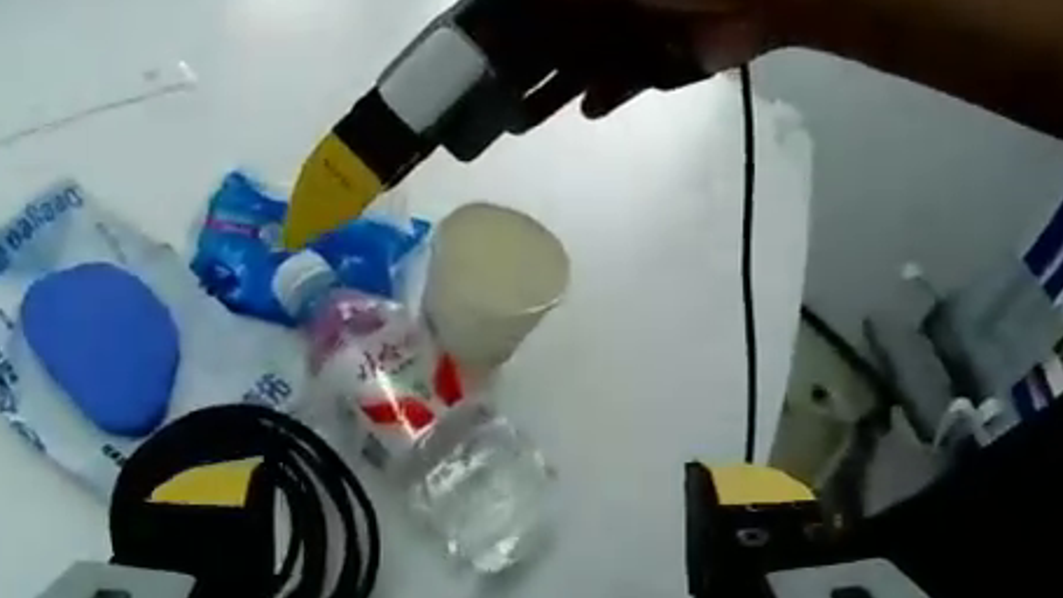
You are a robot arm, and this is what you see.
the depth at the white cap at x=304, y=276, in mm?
239 mm.
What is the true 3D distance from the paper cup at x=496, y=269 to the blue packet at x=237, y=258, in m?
approx 0.15 m
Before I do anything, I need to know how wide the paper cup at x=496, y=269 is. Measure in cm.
Best guess: 6 cm.
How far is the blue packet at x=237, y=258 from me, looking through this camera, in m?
It's about 0.25 m away.
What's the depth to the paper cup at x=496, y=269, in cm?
About 23 cm from the camera.
